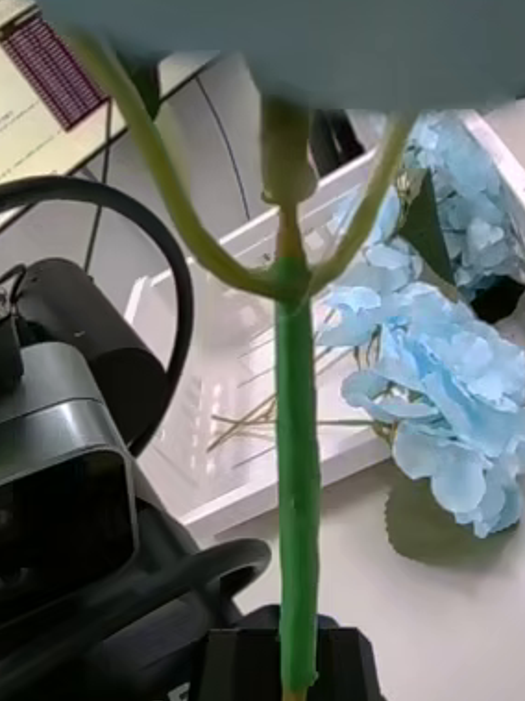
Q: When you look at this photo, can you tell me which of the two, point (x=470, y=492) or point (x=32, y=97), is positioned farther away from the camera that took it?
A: point (x=32, y=97)
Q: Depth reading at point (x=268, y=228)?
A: 68.9 cm
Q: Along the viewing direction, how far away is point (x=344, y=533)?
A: 50.8 cm
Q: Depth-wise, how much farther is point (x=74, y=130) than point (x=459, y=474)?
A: 129.6 cm
